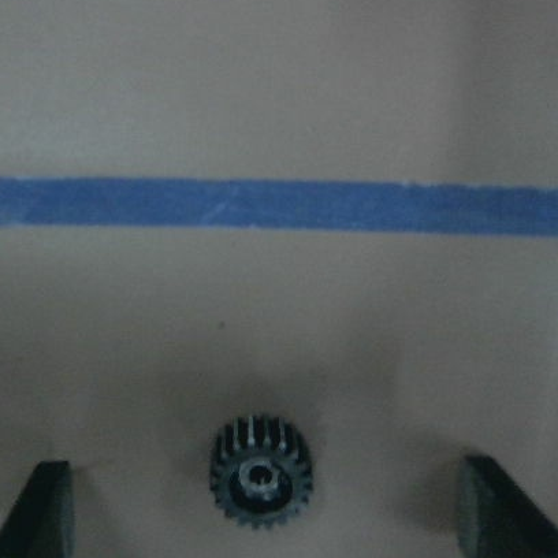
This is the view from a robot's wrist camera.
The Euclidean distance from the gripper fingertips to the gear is three centimetres.
